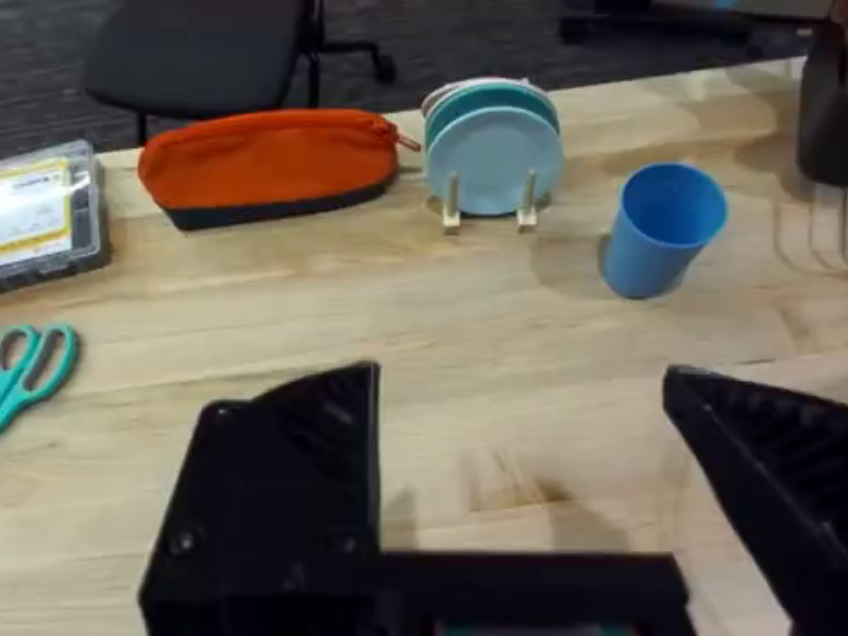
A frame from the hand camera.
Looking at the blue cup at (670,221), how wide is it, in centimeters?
approx. 7.1 centimeters
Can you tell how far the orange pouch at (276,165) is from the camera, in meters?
approx. 0.575 meters
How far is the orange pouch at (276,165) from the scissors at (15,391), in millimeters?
approx. 301 millimeters
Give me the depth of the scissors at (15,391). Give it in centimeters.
approx. 55.8 centimeters
